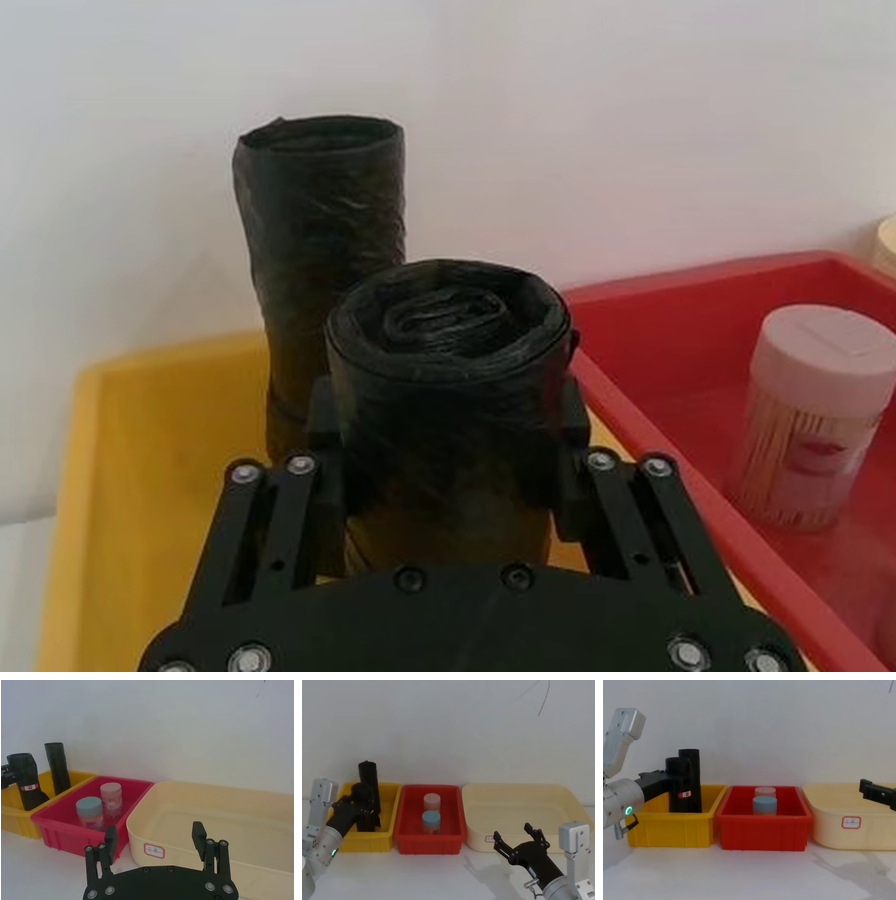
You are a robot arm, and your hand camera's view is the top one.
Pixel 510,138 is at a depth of 30.5 centimeters.
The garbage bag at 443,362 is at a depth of 15.0 centimeters.
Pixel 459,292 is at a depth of 16.3 centimeters.
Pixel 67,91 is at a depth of 25.9 centimeters.
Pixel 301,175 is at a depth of 22.2 centimeters.
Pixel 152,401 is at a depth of 32.1 centimeters.
